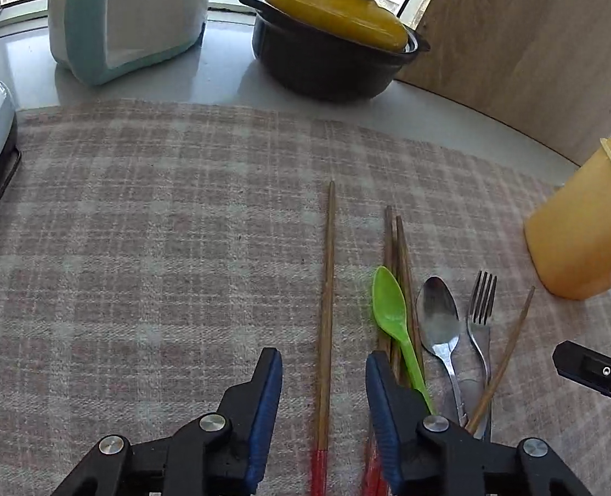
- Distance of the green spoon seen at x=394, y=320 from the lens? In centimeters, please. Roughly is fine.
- about 18 cm
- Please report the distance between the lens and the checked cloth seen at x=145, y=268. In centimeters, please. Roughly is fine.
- about 17 cm
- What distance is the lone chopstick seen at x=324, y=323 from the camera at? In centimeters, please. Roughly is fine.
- about 18 cm
